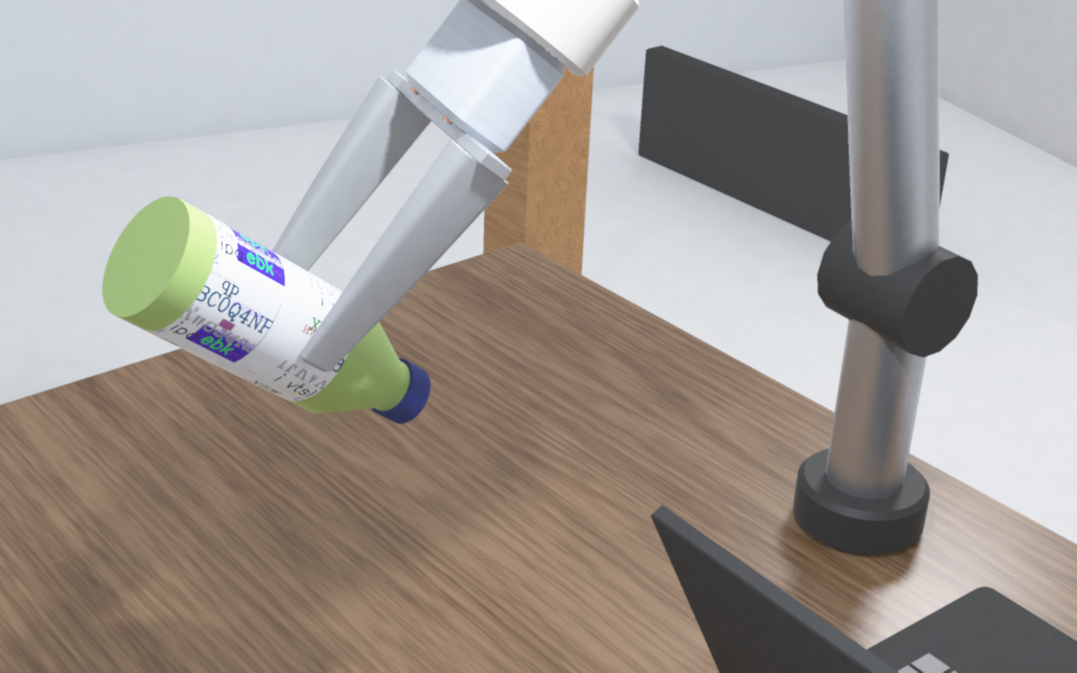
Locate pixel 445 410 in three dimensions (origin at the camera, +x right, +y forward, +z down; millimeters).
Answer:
(-70, 1159, 56)

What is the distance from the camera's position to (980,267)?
3.457m

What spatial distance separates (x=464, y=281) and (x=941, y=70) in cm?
340.1

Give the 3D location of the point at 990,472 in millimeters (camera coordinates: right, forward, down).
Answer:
(795, 2707, 239)

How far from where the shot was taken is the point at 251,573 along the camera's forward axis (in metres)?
0.975

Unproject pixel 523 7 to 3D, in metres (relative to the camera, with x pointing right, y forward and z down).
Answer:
(-0.006, 0.651, -0.139)

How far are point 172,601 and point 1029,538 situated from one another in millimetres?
566

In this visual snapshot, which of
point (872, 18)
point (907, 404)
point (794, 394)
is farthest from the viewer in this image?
point (794, 394)

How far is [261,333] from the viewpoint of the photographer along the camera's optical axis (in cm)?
66.8

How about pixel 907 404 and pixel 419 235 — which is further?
pixel 907 404

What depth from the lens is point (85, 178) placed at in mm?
3697

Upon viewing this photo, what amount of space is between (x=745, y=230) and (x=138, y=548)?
8.929 feet

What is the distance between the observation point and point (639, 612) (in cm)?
95.6

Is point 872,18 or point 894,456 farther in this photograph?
point 894,456

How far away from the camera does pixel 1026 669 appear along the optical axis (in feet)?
2.968

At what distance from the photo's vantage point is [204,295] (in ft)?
2.114

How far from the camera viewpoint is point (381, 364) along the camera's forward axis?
0.718m

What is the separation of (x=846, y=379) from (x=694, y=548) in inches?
12.37

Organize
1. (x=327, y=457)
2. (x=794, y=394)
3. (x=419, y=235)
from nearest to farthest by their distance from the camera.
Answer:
(x=419, y=235) < (x=327, y=457) < (x=794, y=394)

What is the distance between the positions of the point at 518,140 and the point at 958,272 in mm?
1341

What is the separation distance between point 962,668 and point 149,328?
523 mm

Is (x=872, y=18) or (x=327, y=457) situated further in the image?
(x=327, y=457)

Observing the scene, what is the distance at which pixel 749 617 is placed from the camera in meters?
0.718
